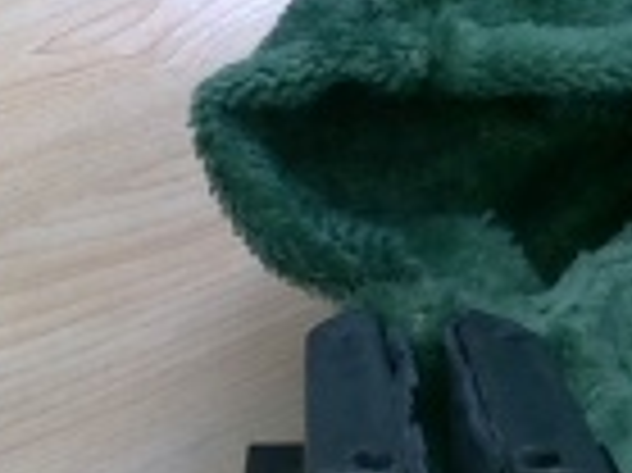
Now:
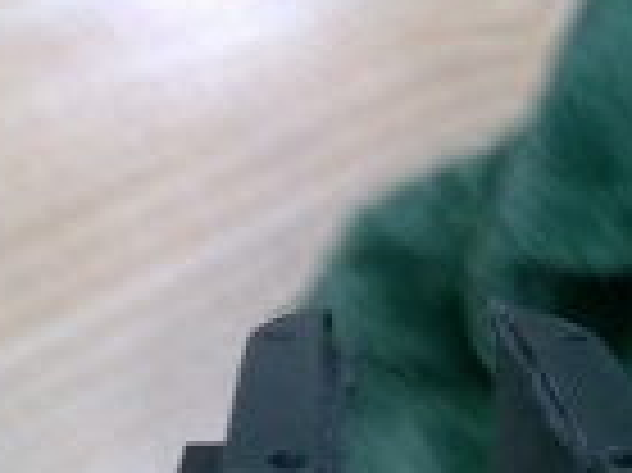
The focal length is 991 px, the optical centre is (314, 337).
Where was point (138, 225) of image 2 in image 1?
out of view
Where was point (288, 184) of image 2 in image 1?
out of view
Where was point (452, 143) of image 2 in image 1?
out of view
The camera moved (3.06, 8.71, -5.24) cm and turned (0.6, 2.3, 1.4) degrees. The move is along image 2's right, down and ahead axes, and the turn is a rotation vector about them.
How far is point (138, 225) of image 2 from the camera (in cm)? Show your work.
In image 1: out of view, so can't triangulate
Estimated depth ~ 22.7 cm
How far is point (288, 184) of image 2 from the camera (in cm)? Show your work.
In image 1: out of view, so can't triangulate
Estimated depth ~ 23.9 cm
